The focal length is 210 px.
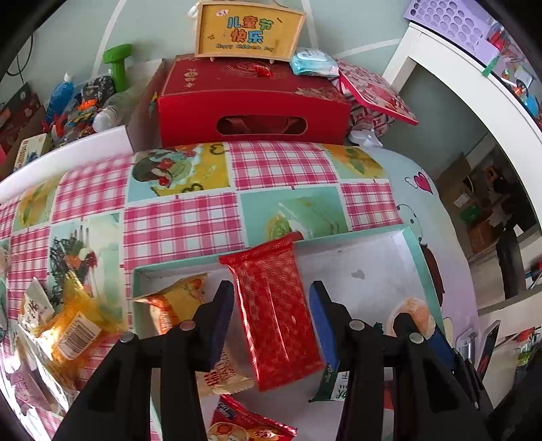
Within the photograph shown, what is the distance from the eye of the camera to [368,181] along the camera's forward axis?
0.252 m

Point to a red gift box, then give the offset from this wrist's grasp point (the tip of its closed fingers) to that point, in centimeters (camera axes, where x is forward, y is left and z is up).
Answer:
[250, 101], offset (14.1, 2.9, 23.5)

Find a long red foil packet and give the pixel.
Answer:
[274, 311]

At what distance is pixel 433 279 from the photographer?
0.706ft

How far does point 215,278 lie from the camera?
17.2 centimetres

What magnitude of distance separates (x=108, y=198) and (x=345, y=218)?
274mm

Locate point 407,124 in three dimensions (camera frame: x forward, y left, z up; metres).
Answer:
(0.651, -0.582, 0.459)

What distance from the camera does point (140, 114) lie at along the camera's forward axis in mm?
236

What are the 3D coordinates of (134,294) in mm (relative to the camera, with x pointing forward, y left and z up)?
(133, 105, -48)

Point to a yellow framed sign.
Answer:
(249, 30)

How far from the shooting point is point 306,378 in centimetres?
15.1

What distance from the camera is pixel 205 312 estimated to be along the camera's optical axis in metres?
0.085

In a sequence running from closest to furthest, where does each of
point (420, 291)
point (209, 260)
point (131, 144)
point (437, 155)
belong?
point (209, 260), point (420, 291), point (131, 144), point (437, 155)

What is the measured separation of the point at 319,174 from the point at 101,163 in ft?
0.939

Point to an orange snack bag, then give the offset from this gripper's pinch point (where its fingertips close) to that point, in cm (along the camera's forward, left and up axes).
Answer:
[176,305], offset (-0.2, 6.5, -1.5)

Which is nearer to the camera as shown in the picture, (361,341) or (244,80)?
(361,341)

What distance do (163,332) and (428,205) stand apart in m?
0.400

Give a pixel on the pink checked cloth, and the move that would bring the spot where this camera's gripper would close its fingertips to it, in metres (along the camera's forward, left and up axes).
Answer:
(183, 223), offset (0.059, 0.084, 0.044)

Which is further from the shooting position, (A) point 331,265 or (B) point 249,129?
(B) point 249,129

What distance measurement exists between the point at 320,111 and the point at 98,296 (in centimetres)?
40.7

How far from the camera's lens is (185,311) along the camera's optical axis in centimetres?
13.1

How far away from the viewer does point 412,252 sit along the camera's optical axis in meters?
0.208
